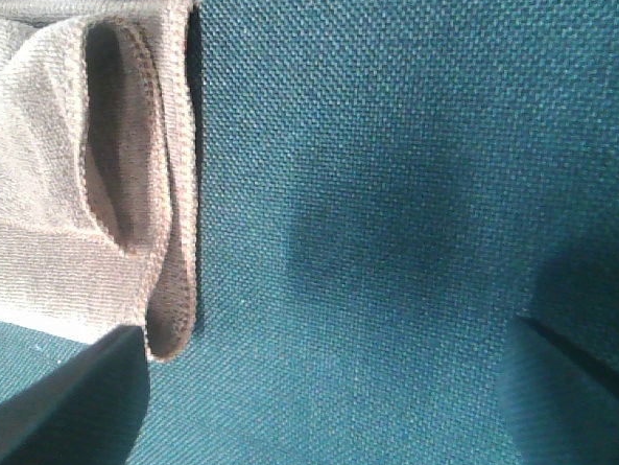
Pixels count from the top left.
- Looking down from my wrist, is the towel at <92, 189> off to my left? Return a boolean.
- true
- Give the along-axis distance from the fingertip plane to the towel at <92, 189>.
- approx. 0.044 m
